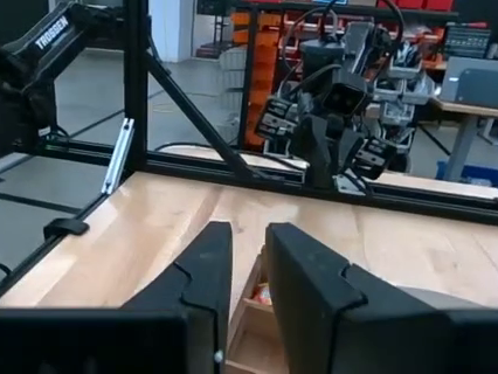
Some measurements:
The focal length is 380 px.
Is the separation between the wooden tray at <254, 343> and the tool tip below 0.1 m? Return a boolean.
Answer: False
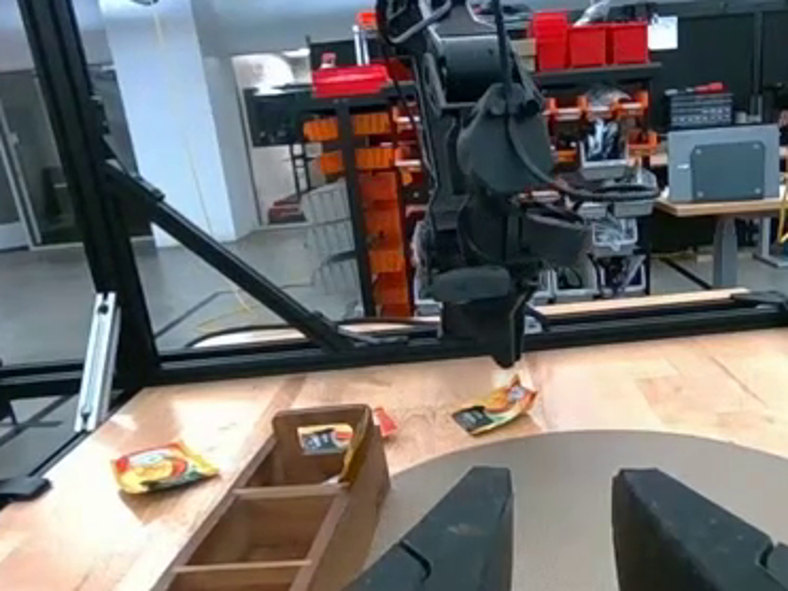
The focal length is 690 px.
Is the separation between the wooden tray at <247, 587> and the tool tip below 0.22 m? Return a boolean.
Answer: False
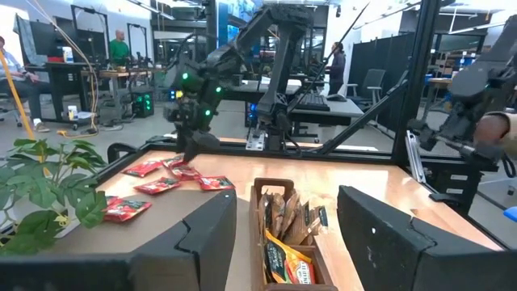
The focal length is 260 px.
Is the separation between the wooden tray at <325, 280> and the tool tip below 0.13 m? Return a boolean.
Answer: False
